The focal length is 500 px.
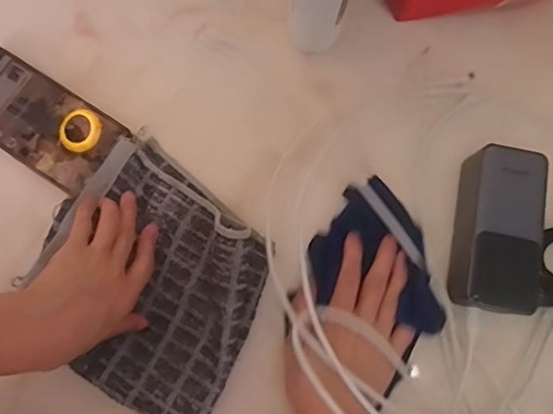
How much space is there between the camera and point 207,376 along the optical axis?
0.406 meters

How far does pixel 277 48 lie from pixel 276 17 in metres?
0.035

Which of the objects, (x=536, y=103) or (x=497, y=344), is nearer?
(x=497, y=344)

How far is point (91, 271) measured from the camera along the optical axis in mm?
355

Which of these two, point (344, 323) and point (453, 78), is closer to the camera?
point (344, 323)

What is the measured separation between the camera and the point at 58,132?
444 millimetres

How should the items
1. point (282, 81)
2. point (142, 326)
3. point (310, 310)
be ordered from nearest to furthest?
1. point (310, 310)
2. point (142, 326)
3. point (282, 81)

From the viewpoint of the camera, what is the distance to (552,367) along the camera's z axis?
1.414 feet

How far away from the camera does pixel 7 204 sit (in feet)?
1.462

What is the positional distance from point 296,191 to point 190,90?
14.0 cm

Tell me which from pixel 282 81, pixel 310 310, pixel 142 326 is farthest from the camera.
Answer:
pixel 282 81

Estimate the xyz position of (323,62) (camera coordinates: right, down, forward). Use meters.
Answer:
(0.044, -0.137, 0.467)

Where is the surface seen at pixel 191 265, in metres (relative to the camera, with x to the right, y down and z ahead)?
(-0.072, 0.048, 0.420)

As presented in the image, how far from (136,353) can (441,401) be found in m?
0.244

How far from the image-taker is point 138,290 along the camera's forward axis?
38.4 cm

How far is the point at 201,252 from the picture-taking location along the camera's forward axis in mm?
421

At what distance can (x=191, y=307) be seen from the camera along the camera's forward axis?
0.415m

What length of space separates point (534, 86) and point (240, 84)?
0.274m

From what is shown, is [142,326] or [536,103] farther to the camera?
[536,103]

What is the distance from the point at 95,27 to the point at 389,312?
38.3 cm

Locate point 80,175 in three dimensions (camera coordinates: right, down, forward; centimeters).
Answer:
(-17.8, -2.8, 44.2)

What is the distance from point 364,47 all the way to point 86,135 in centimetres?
27.4

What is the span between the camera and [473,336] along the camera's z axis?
16.30 inches
